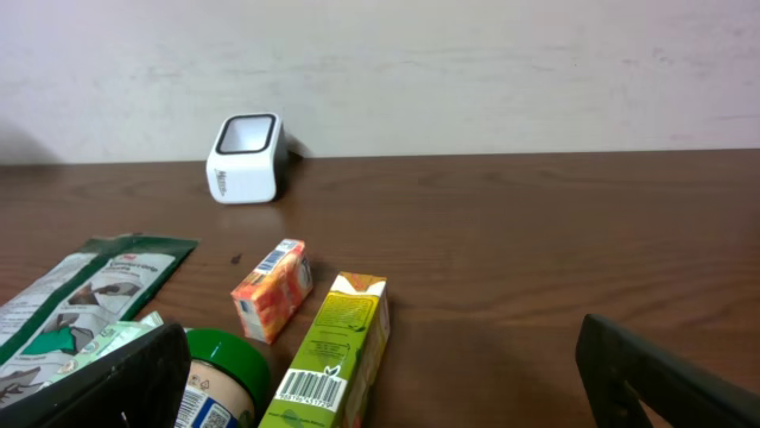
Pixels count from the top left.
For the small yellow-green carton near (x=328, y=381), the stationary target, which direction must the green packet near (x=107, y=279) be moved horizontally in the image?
right
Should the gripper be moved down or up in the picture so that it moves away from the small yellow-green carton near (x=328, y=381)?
up
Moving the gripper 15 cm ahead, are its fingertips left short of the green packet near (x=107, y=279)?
Yes
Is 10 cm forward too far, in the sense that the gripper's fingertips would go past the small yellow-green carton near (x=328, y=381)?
Yes
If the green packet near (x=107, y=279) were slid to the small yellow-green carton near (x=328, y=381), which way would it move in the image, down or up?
down
